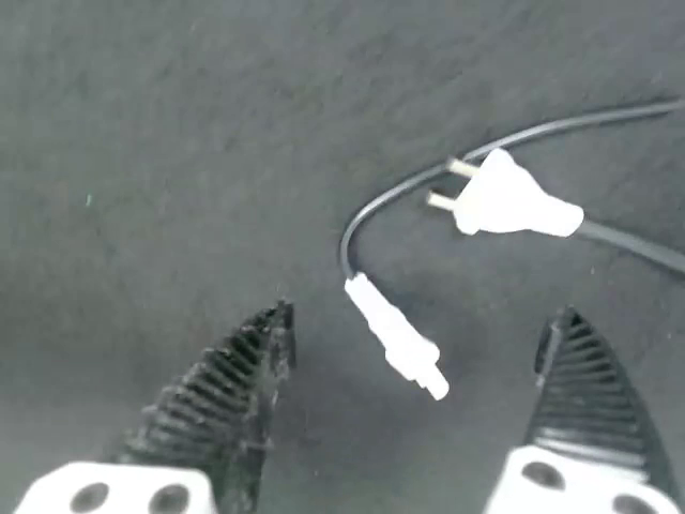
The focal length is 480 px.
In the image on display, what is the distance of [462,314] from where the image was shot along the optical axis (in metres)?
0.18

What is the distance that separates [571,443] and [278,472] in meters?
0.17

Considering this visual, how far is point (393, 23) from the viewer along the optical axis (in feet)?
0.45

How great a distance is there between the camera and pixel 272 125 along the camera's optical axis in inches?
5.88

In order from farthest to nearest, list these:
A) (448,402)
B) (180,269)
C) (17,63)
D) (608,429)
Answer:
1. (448,402)
2. (180,269)
3. (17,63)
4. (608,429)

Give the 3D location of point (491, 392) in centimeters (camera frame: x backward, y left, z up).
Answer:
(-19.7, -6.3, -5.8)

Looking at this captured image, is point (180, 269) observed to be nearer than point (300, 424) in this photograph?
Yes

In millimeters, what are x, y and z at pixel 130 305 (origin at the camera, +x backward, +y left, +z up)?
(-179, 76, -20)

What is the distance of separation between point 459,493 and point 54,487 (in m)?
0.20

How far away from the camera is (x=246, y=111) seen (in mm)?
147

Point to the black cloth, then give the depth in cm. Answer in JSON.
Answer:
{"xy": [162, 129], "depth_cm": 14.9}

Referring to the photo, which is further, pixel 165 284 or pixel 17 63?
pixel 165 284

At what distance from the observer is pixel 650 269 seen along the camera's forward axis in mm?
168

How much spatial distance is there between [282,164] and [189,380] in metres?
0.08

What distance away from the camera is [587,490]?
7.1cm

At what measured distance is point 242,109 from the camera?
147mm

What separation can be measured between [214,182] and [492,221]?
0.302 ft

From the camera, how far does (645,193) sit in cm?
15.9
